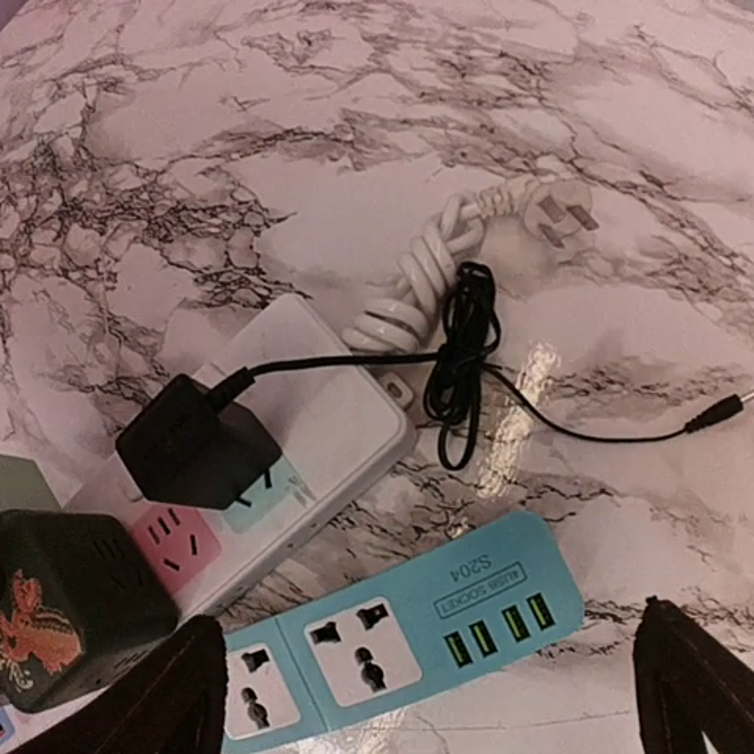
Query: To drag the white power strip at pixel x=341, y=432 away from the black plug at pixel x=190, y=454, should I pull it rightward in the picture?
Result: yes
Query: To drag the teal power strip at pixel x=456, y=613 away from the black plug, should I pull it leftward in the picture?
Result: no
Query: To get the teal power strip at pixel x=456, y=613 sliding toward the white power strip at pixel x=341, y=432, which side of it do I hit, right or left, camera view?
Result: right
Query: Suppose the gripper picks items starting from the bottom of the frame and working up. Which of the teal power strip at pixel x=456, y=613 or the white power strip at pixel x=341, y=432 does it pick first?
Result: the teal power strip
